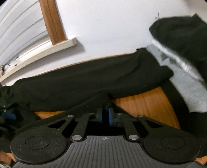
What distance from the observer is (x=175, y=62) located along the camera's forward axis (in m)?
0.20

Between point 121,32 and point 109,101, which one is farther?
point 121,32

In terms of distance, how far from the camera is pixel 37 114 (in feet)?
0.67

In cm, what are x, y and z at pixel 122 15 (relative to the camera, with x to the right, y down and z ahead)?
(6.6, -26.9, 28.9)

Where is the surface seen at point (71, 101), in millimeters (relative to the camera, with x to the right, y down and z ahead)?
(-77, 34, 210)

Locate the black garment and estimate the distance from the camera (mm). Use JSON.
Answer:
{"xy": [90, 80], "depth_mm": 258}

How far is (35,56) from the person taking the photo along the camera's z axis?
343 millimetres

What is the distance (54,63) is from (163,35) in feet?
1.53

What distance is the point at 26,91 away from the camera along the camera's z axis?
27.7cm

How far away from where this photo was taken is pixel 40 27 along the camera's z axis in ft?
1.16

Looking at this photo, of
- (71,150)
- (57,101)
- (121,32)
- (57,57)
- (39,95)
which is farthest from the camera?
(57,57)

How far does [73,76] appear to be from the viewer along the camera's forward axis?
0.29 metres

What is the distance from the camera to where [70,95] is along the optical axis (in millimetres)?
227

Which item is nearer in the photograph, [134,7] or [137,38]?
[134,7]

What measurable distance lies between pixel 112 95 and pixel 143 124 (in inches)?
5.21

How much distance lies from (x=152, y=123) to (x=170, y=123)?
90 millimetres

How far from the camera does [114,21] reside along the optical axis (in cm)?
30.5

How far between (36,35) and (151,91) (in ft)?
1.94
